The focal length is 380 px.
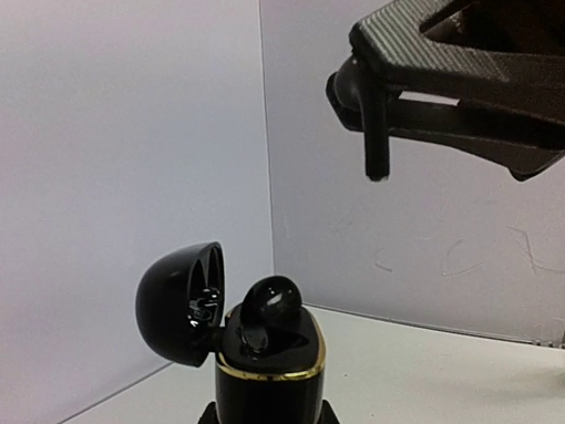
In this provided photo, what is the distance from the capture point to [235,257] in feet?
2.84

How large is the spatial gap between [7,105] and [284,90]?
2.048ft

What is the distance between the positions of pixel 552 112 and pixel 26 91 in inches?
22.70

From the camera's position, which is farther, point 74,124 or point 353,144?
point 353,144

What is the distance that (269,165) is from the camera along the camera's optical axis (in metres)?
0.95

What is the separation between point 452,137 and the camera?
9.5 cm

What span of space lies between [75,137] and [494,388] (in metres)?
0.79

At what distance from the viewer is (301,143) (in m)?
0.89

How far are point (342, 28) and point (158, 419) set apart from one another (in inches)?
33.41

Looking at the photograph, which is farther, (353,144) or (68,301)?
(353,144)

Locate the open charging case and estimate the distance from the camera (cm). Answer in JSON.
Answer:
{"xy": [268, 391], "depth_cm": 6.9}

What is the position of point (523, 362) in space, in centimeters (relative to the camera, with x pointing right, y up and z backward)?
(45.6, -27.8, -57.1)

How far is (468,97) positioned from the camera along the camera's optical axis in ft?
0.24

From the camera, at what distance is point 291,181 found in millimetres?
926

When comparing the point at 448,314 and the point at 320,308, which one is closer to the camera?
the point at 448,314

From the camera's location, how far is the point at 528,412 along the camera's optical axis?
0.44 metres

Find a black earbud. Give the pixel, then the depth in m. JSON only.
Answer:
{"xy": [361, 92], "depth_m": 0.078}

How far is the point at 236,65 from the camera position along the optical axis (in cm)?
81.4

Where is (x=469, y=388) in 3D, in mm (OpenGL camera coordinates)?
(316, -292, -533)
